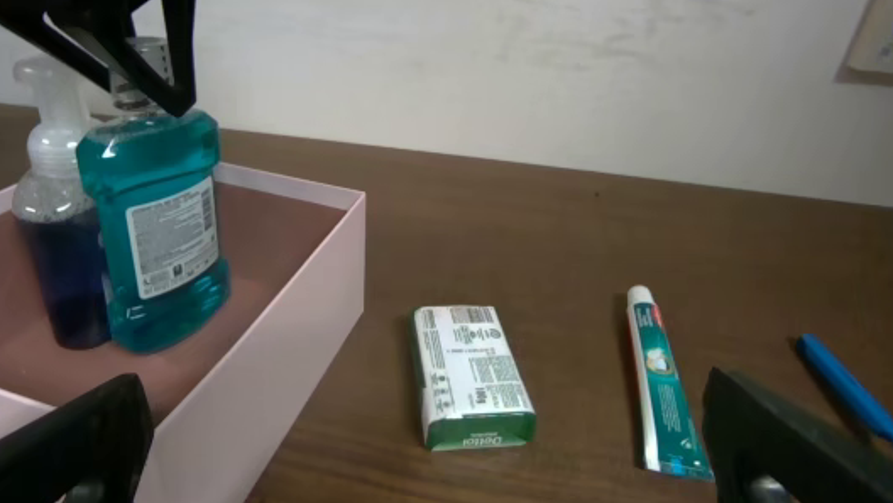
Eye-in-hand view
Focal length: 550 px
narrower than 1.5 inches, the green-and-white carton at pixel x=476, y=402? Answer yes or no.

no

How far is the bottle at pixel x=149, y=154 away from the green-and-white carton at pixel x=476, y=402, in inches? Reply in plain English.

Roughly 8.2 inches.

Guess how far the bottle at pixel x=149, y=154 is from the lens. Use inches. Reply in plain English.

Close to 10.9 inches.

